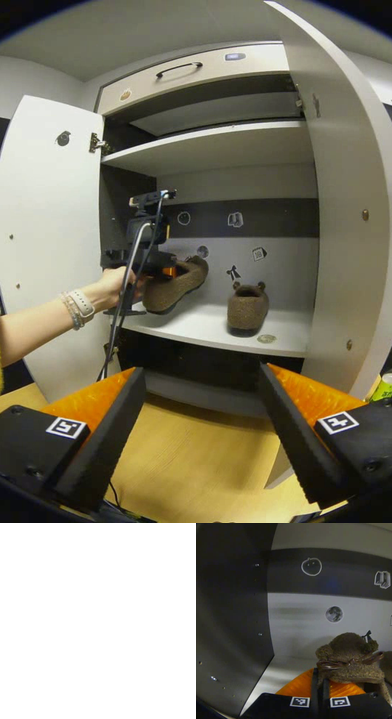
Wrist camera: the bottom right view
The camera is separated from the surface at (378, 565) by 15.9 cm.
Ranking the surface at (361, 598) and the surface at (278, 660) by depth, the farther comes out as the surface at (278, 660).
Out of the surface at (360, 598) and the surface at (330, 616), closest to the camera is the surface at (360, 598).
The photo places the surface at (312, 536) at a depth of 18.0 cm.
